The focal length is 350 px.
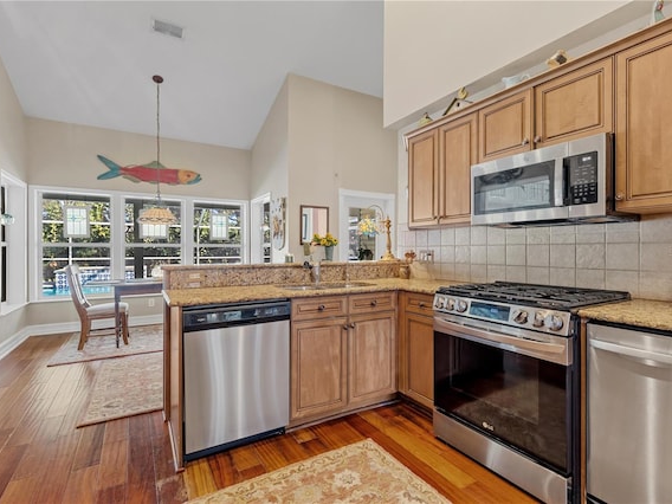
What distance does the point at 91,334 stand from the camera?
4.58m

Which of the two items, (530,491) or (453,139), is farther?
(453,139)

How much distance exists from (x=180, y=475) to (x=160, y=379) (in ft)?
5.50

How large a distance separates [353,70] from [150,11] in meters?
2.65

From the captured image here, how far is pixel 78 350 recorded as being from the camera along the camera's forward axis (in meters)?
4.28

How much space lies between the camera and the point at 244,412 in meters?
2.18

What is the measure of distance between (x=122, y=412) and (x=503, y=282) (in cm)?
307

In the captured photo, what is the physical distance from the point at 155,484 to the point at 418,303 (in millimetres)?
1932

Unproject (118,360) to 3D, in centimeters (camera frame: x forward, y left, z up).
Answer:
(395, 244, -121)

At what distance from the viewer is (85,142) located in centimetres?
541

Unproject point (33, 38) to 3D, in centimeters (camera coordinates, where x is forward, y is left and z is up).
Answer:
(408, 351, 248)

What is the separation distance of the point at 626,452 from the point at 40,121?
716 cm

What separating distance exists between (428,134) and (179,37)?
339cm

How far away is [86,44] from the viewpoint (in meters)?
4.24

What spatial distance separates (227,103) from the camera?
5502mm

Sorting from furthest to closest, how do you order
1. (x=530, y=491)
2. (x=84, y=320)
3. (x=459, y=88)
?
(x=84, y=320)
(x=459, y=88)
(x=530, y=491)

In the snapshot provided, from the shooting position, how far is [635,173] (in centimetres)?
178

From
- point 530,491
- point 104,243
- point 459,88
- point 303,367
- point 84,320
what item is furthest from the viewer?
point 104,243

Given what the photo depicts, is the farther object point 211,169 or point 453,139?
point 211,169

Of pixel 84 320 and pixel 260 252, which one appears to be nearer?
pixel 84 320

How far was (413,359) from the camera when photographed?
2.67 metres

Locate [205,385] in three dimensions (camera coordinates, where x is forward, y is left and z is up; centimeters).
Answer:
(203, 75, -77)

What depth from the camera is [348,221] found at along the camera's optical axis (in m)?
5.81
